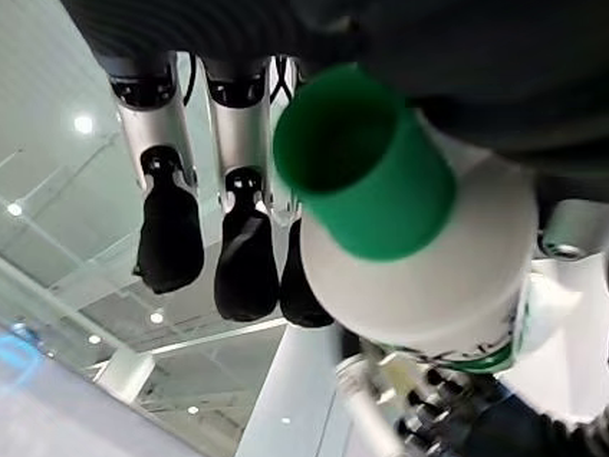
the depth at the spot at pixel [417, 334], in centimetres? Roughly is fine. 11cm
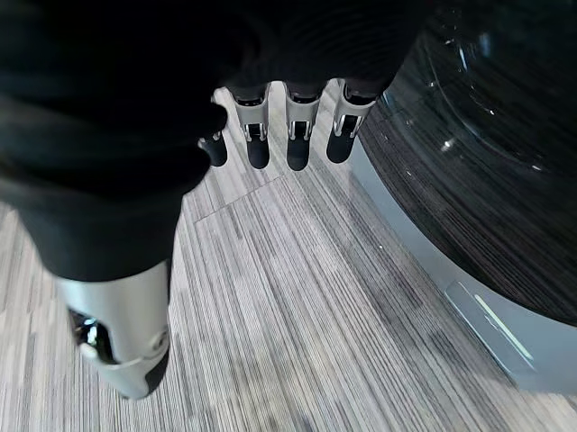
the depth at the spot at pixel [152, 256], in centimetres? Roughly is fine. 7cm
